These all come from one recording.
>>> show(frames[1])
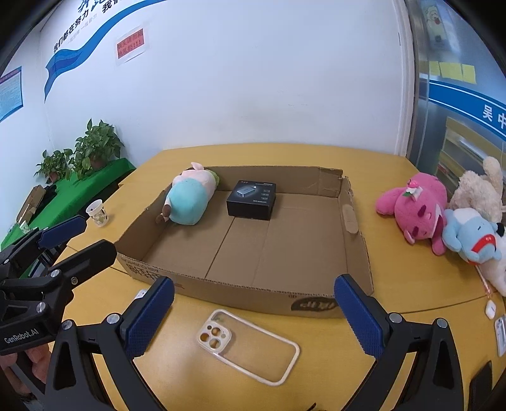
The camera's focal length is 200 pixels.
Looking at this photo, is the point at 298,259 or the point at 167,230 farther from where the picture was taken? The point at 167,230.
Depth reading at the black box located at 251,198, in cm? 44.3 cm.
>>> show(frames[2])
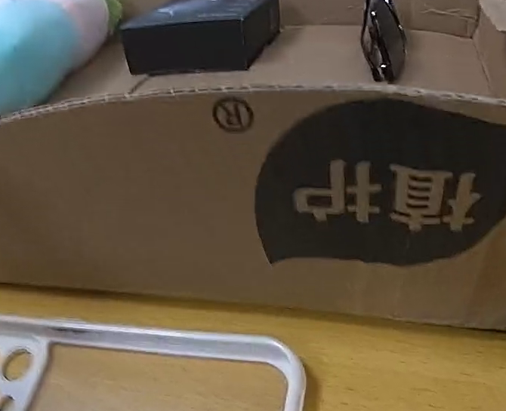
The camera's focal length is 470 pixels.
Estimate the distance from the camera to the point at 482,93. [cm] 27.7 cm.
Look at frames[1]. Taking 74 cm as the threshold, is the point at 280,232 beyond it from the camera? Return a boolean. False
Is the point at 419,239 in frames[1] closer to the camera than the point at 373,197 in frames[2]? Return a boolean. False
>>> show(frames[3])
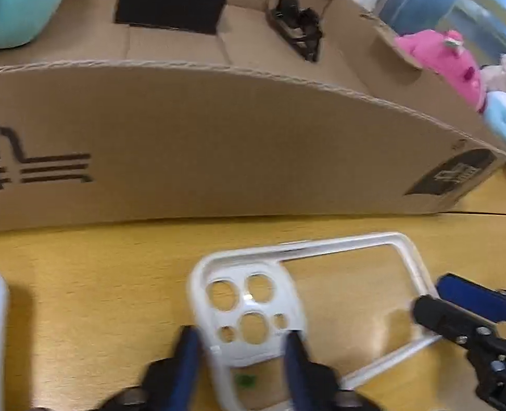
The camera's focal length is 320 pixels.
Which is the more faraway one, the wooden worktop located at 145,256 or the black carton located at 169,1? The black carton.
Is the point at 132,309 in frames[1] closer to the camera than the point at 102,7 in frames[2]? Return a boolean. True
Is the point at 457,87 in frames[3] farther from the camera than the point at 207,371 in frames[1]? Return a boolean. True
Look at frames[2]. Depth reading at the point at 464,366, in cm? 13.3 cm.
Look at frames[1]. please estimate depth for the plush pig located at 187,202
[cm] 39.9 cm.
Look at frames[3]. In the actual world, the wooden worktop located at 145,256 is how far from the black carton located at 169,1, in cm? 24.1 cm.
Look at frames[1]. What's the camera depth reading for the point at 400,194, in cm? 38.8 cm.
